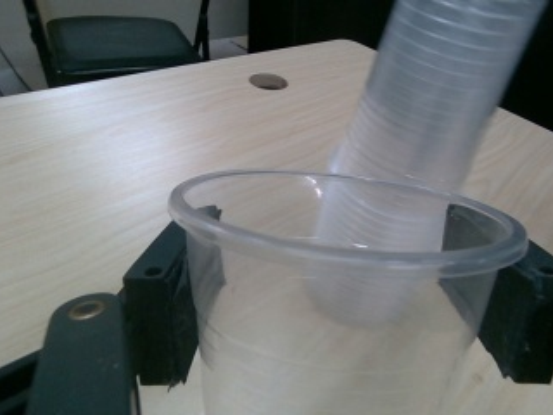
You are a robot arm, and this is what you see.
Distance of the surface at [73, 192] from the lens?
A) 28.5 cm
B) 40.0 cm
A)
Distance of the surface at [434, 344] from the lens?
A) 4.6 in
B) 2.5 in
B)
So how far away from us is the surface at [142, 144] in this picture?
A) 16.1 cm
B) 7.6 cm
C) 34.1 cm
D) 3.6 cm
C)
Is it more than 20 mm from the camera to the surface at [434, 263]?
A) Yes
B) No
A)
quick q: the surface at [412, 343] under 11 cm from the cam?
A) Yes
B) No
A)
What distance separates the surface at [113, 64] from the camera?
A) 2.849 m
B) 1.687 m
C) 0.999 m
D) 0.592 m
C)
